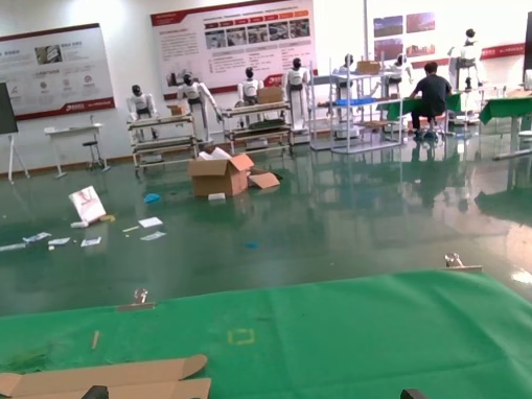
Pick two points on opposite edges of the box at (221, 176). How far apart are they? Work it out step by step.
Actual size ≈ 57.1 cm
Edge pixels: (192, 180), (246, 173)
Apparent size = √((246 − 192)² + (180 − 173)²) = 54 px
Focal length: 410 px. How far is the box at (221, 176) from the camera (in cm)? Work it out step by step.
Depth = focal length × actual size ÷ apparent size = 410 × 57.1 ÷ 54 = 433.5 cm
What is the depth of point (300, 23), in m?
5.123
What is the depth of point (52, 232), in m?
3.736
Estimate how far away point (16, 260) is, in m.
3.181
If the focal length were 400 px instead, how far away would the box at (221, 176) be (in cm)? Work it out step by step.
Depth = focal length × actual size ÷ apparent size = 400 × 57.1 ÷ 54 = 423.0 cm
